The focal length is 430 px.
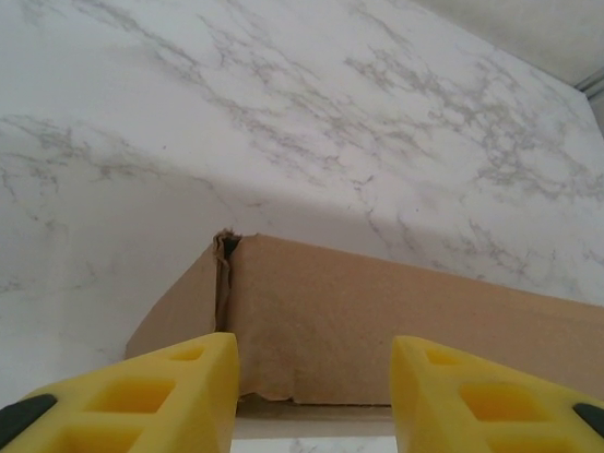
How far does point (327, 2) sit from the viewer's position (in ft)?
1.55

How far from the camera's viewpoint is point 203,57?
1.165ft

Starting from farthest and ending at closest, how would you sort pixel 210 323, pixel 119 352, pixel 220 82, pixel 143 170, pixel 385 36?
pixel 385 36 → pixel 220 82 → pixel 143 170 → pixel 119 352 → pixel 210 323

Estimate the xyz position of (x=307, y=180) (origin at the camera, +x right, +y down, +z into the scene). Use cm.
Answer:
(0.5, -3.8, 35.8)

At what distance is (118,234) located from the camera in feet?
0.87

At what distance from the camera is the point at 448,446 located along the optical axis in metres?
0.06

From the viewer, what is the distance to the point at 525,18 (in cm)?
64.6

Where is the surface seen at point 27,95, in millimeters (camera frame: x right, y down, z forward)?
(-174, -83, 272)

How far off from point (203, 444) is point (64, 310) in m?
0.20

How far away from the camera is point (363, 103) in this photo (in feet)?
1.43

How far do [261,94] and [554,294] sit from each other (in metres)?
0.39

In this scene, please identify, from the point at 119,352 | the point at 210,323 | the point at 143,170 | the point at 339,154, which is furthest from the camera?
the point at 339,154

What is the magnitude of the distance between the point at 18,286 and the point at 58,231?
37 millimetres

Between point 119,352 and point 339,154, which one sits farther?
point 339,154

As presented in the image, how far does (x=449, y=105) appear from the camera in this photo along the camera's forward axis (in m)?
0.52

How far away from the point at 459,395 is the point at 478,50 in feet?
2.17

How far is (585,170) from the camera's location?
0.64 meters

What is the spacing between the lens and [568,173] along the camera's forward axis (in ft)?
2.00

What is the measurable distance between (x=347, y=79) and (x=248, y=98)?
0.13 m

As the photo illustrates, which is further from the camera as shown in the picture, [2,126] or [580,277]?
[580,277]

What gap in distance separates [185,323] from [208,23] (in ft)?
1.05

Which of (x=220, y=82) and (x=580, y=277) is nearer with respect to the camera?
(x=220, y=82)

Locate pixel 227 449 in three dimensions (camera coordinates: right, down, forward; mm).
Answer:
(-15, 46, 88)
